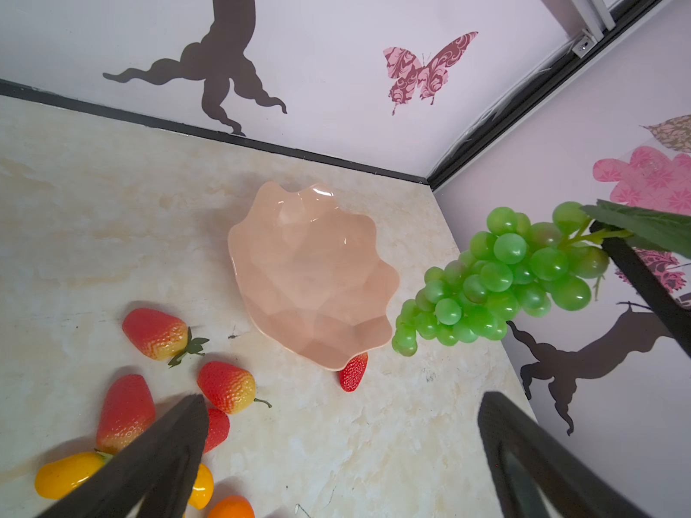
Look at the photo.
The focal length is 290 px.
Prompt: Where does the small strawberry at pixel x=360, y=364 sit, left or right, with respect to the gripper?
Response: Right, no doubt.

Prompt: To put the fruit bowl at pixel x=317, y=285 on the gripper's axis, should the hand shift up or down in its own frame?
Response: It's down.

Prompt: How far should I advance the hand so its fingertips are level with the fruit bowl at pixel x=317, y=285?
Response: 30.7 centimetres in the pointing direction.

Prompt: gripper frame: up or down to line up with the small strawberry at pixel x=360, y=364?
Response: Move the gripper down.

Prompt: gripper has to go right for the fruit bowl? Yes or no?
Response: No

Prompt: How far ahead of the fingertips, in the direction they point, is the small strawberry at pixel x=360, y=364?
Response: Roughly 21.6 centimetres ahead of the tips.

